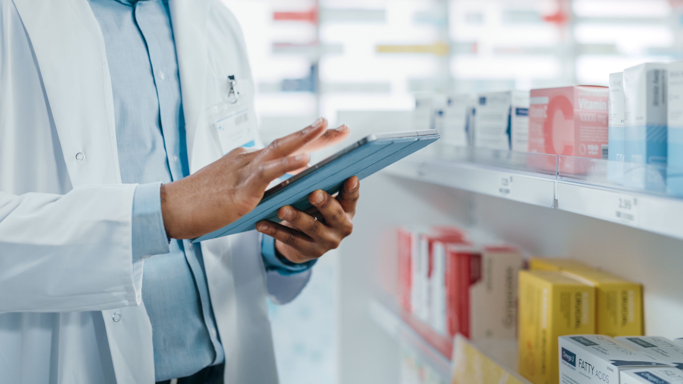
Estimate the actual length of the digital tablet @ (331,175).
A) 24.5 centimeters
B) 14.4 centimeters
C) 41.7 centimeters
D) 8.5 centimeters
A
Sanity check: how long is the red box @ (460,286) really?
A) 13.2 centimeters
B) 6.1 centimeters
A
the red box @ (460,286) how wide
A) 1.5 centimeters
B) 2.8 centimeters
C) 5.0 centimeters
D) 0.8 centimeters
C
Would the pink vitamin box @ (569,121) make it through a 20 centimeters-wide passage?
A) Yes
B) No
A
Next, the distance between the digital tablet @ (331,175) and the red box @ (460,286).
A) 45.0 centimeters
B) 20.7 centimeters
A
